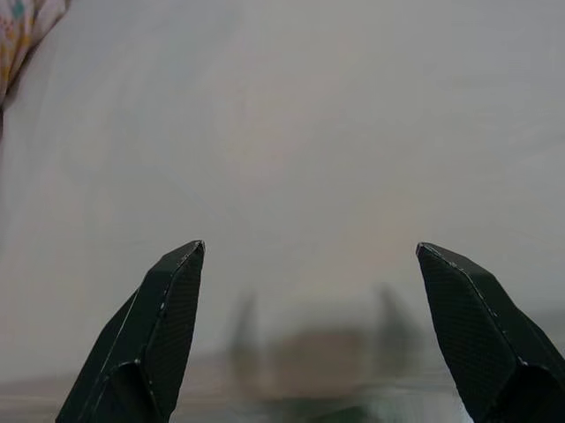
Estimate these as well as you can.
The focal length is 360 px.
**Question:** Could you estimate how far the surface at (546, 363) is from the camera? [metres]
**Answer:** 0.064 m or so.

**Question:** How far is the surface at (52, 75) located from the surface at (546, 363)? [metres]
**Answer:** My estimate is 0.548 m.

**Question:** distance from camera to the surface at (52, 75)? [metres]
**Answer:** Close to 0.449 m.

**Question:** Estimate the camera's range to the surface at (261, 315). [metres]
**Answer:** Estimated at 0.198 m.

**Question:** How far is the surface at (154, 368) located from the surface at (261, 315)? [metres]
**Answer:** About 0.133 m, straight-line.

**Question:** What's the depth of the surface at (154, 91) in this frame? [metres]
**Answer:** 0.337 m or so.

**Question:** Guess how far the surface at (487, 392) is from the lens. [metres]
**Answer:** Maybe 0.074 m.

**Question:** Between the surface at (154, 368) and the surface at (305, 306), how much farther out is the latter? [metres]
**Answer:** Roughly 0.121 m farther from the camera.

